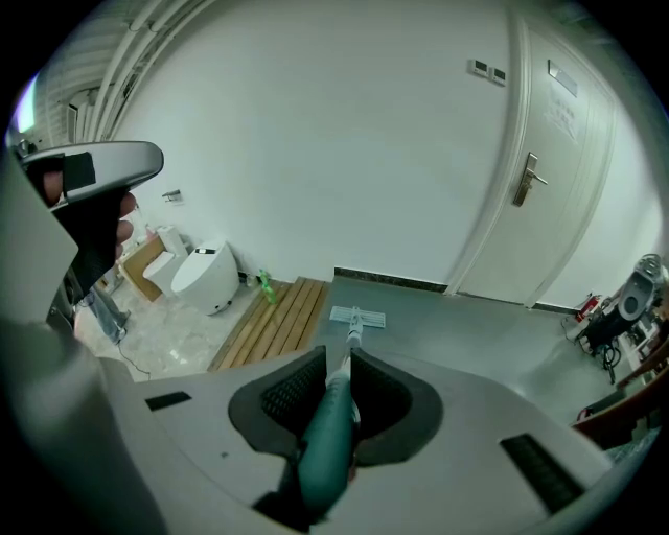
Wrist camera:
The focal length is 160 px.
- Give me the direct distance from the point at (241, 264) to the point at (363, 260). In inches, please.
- 57.3 in
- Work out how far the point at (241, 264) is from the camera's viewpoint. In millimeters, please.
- 1775 mm
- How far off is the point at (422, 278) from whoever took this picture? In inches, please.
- 50.1 in
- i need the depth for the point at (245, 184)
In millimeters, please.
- 1093 mm
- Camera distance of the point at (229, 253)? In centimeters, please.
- 157.7 cm
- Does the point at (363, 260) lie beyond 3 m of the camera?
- no
